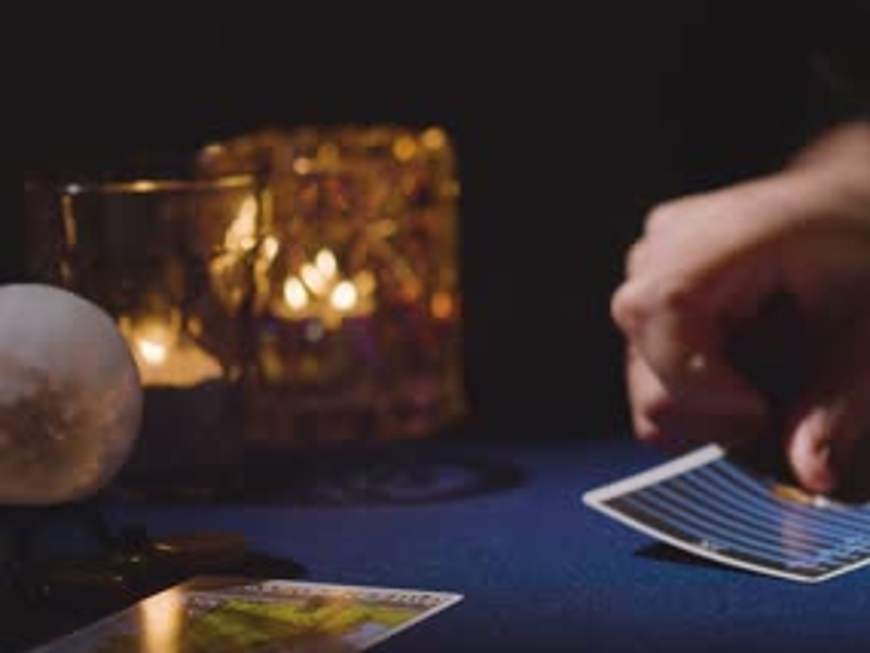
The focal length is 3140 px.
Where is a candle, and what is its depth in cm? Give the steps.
Pixel: (169, 355)
Opposite edges: (120, 328), (215, 379)
Size in pixels = sqrt((215 - 120)**2 + (379 - 328)**2) = 108 px
Real size ~ 3.3 cm
Depth = focal length * real size / size in pixels = 3140 * 3.3 / 108 = 95.9 cm
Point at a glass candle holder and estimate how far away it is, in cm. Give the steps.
Pixel: (163, 300)
Opposite edges: (117, 172), (221, 483)
Size in pixels = sqrt((221 - 117)**2 + (483 - 172)**2) = 328 px
Real size ~ 10.0 cm
Depth = focal length * real size / size in pixels = 3140 * 10.0 / 328 = 95.7 cm
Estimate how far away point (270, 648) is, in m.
0.78
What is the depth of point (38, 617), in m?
0.81
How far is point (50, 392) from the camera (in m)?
0.83
